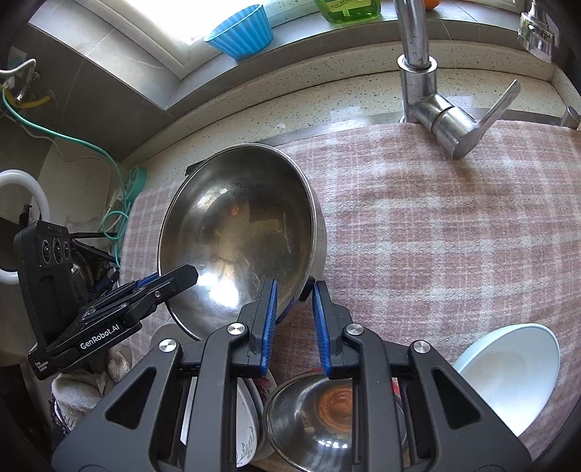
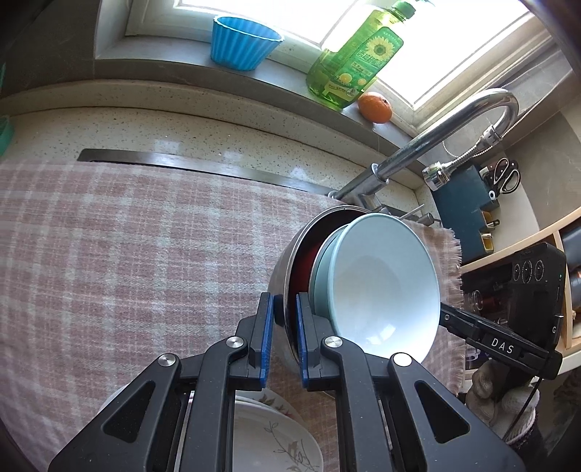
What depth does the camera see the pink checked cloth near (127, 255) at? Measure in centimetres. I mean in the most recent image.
16.4 cm.
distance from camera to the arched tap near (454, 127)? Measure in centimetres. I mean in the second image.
17.7 cm.
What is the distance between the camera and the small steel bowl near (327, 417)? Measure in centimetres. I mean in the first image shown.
15.2 cm.
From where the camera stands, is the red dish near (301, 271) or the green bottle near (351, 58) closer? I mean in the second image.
The red dish.
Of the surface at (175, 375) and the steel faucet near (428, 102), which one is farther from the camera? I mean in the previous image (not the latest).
The steel faucet near (428, 102).
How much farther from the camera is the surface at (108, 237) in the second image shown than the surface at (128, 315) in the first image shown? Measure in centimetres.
5.4 cm.
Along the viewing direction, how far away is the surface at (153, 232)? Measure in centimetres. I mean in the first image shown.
34.6 cm.
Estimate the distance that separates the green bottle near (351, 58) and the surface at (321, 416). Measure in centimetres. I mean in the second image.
48.1 cm.
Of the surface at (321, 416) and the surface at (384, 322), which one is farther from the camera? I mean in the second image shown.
The surface at (321, 416).
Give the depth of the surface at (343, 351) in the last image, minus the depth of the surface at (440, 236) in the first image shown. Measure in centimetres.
-8.2 cm.
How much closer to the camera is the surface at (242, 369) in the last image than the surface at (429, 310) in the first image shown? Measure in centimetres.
7.7 cm.
